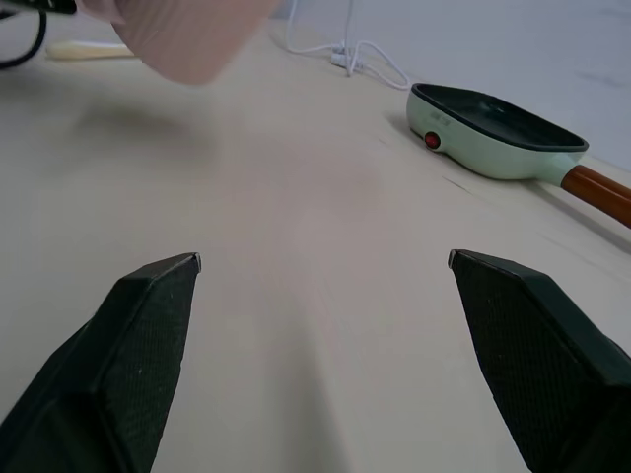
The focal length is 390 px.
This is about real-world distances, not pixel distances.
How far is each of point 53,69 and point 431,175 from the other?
13.89 inches

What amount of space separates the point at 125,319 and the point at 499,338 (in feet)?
0.230

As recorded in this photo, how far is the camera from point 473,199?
347 millimetres

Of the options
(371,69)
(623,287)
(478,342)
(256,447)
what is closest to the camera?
(478,342)

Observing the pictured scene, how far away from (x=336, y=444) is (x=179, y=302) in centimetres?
8.7

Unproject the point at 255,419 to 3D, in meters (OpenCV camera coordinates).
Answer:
(-0.019, 0.065, 0.136)

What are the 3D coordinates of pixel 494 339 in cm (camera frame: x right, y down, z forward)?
(3.8, 2.1, 7.9)

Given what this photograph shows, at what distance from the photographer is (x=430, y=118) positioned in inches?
16.71

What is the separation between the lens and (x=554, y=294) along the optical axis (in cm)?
7.0

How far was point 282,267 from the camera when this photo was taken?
207 mm

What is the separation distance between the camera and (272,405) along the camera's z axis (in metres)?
0.143

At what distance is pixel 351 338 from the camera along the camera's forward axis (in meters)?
0.179

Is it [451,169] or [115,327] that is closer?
[115,327]

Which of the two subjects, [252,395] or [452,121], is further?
[452,121]

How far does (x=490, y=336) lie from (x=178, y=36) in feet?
0.765

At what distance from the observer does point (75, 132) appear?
0.263 meters

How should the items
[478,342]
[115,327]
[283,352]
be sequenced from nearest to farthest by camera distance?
[115,327]
[478,342]
[283,352]

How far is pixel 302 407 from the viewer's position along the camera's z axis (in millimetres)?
145

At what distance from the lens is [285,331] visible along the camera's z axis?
0.567 feet

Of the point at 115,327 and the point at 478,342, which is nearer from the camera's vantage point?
the point at 115,327

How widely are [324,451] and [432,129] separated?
0.373 m

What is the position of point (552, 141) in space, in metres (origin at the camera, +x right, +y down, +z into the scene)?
(0.294, -0.114, 0.467)

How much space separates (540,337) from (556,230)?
1.056 ft
